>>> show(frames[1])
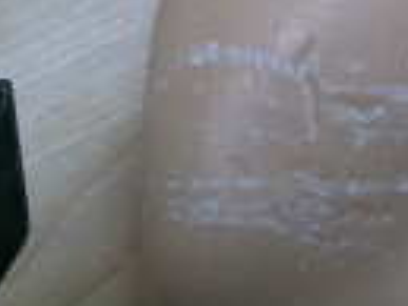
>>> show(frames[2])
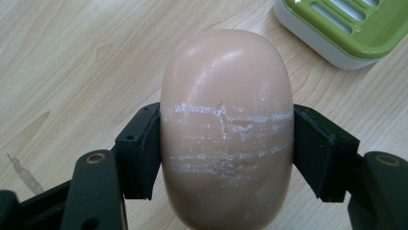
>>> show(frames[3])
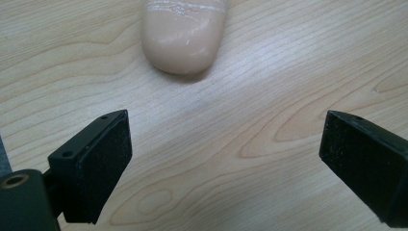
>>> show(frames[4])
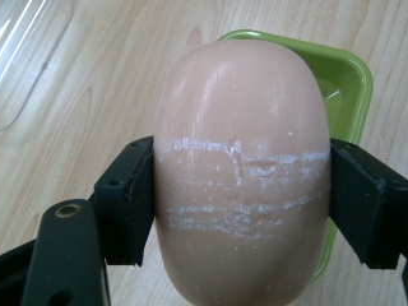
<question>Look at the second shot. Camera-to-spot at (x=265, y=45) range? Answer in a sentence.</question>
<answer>Looking through the camera, the spot at (x=265, y=45) is about 0.086 metres away.</answer>
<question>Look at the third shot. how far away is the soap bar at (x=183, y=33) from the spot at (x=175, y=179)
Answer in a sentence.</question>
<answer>The spot at (x=175, y=179) and the soap bar at (x=183, y=33) are 0.097 metres apart.</answer>
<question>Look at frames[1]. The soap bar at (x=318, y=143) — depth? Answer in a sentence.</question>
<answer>The distance from the camera to the soap bar at (x=318, y=143) is 0.101 metres.</answer>
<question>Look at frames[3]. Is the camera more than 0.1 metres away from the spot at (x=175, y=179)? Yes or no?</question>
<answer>Yes.</answer>
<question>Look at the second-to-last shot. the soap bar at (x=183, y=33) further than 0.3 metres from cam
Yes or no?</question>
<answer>No.</answer>
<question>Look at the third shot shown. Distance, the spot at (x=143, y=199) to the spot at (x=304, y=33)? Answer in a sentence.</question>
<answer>distance from the spot at (x=143, y=199) to the spot at (x=304, y=33) is roughly 0.173 metres</answer>
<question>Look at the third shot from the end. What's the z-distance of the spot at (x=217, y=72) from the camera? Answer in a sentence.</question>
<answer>From where the picture was taken, the spot at (x=217, y=72) is about 0.078 metres away.</answer>
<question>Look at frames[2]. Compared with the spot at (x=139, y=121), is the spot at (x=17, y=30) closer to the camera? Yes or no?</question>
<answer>No.</answer>
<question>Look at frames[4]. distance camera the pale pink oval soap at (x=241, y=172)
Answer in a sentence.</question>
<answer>The pale pink oval soap at (x=241, y=172) sits 0.074 metres from the camera.</answer>
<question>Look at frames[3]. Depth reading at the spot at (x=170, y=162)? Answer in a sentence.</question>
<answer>The distance from the camera to the spot at (x=170, y=162) comes out to 0.146 metres.</answer>
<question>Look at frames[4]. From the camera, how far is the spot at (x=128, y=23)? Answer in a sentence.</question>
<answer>As far as I can tell, the spot at (x=128, y=23) is 0.220 metres from the camera.</answer>
